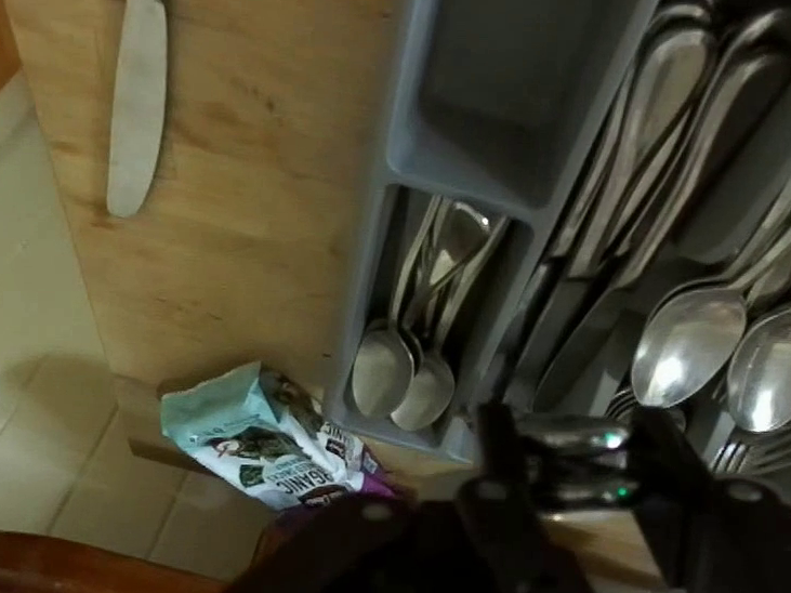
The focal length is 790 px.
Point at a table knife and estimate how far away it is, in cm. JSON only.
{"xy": [140, 99], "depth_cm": 33.9}
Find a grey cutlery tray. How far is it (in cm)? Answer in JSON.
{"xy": [512, 66], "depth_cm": 29.2}
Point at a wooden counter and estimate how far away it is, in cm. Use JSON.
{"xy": [235, 174], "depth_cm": 36.7}
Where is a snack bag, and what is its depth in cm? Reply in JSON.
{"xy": [267, 445], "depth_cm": 48.6}
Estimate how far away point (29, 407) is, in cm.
69.6
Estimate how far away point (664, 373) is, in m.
0.35
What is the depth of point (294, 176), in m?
0.36
